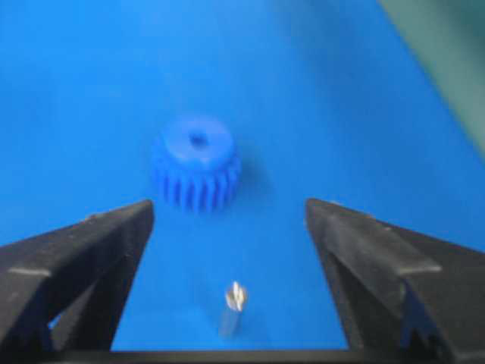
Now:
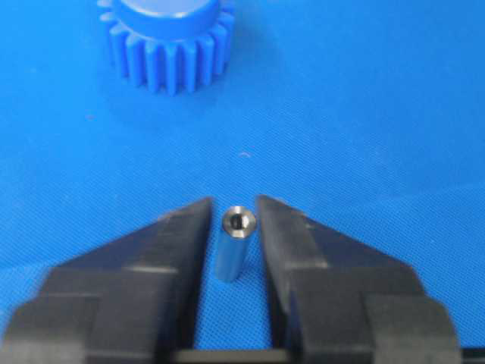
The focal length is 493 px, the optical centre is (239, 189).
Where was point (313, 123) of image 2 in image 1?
[293, 236]
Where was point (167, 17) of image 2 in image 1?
[198, 162]
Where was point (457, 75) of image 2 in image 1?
[400, 207]
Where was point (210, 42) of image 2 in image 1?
[224, 178]
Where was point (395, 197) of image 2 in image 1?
hidden
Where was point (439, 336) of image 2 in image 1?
on the gripper
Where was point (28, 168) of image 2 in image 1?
hidden
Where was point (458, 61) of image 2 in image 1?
[402, 197]
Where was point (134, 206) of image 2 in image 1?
[166, 287]
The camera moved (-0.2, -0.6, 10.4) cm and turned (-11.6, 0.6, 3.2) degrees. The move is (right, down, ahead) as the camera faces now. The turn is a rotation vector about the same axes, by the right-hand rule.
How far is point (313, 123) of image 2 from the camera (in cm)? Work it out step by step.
Match in image 1: (293, 236)
Lens distortion: small
Corrected for the turn = (293, 236) rotated by (11.6, -0.6, -3.2) degrees = (288, 133)
Parallax in x = 288 − 313 = -25 px
Pixels from centre = 288 − 239 = 49 px
Depth = (focal length × move right − pixels from centre × move ahead) ÷ parallax = (493 × (-0.2) − 49 × 10.4) ÷ (-25) = (-98.6 − 509.6) ÷ (-25) = -608.2 ÷ (-25) = 24.3 cm
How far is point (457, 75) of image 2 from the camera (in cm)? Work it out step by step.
Match in image 1: (400, 207)
Lens distortion: small
Corrected for the turn = (400, 207) rotated by (11.6, -0.6, -3.2) degrees = (395, 98)
Parallax in x = 395 − 457 = -62 px
Pixels from centre = 395 − 239 = 156 px
Depth = (focal length × move right − pixels from centre × move ahead) ÷ parallax = (493 × (-0.2) − 156 × 10.4) ÷ (-62) = (-98.6 − 1622.4) ÷ (-62) = -1721 ÷ (-62) = 27.8 cm
